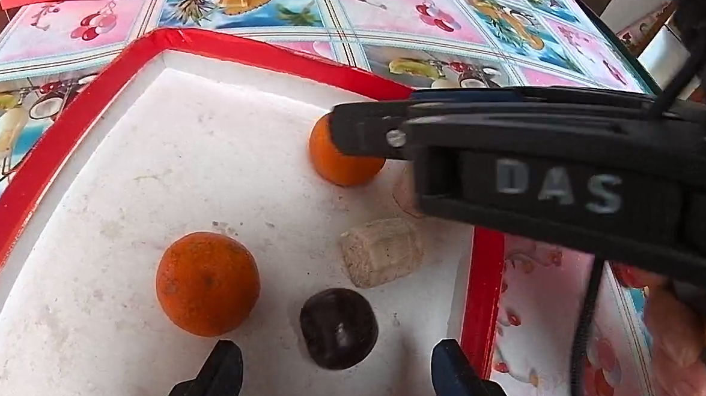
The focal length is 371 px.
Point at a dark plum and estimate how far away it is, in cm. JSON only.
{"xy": [338, 328], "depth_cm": 12.0}
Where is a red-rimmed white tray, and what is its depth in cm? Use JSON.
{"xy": [55, 169], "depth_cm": 13.3}
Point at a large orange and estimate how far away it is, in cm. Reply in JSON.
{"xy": [208, 283], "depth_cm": 11.0}
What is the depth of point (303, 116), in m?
0.19
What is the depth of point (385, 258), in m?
0.13
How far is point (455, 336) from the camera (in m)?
0.15
